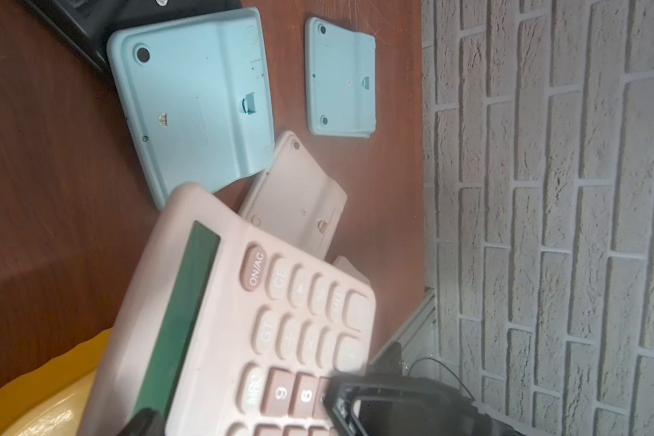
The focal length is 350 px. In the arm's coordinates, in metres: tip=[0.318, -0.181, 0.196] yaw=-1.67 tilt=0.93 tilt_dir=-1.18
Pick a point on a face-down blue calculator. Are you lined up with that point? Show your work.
Face-down blue calculator: at (187, 103)
Spot straight below the gripper: (188, 367)
Gap right in the picture ≈ 0.082 m
Gap up in the picture ≈ 0.115 m
Picture right, in the arm's axes = (cos(yaw), sin(yaw)) = (cos(-1.67), sin(-1.67)) = (-0.099, -0.995)
Picture up, in the arm's axes = (-sin(yaw), cos(yaw)) = (0.995, -0.099)
Move = gap right × picture right + gap up × picture up = 0.082 × (-0.099, -0.995) + 0.115 × (0.995, -0.099) = (0.106, -0.093) m
Goal = tip + move = (0.318, -0.181) + (0.106, -0.093) = (0.424, -0.274) m
Distance to move = √(0.106² + (-0.093)²) = 0.141 m
Lined up (within 0.02 m)? 0.141 ≥ 0.02, so no
